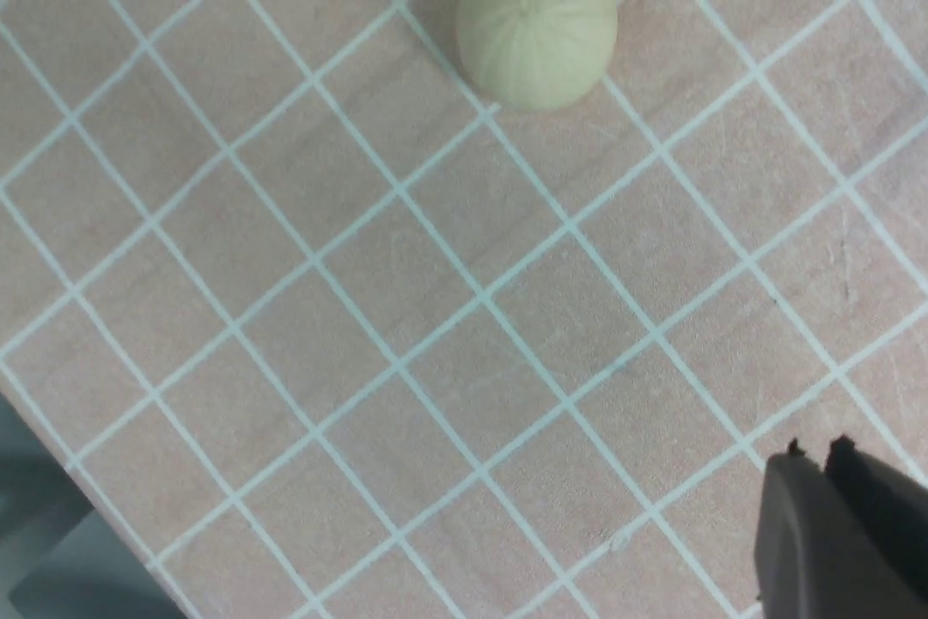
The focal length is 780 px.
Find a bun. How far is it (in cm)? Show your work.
Pixel: (535, 47)
Edge pixels: (459, 55), (612, 55)
Apparent size = 612 - 459 = 153 px
Actual size ≈ 4.9 cm
Distance = focal length × actual size / apparent size = 780 × 4.9 / 153 = 25.0 cm
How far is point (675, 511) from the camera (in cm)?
27.8
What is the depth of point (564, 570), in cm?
28.3
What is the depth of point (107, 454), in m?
0.298
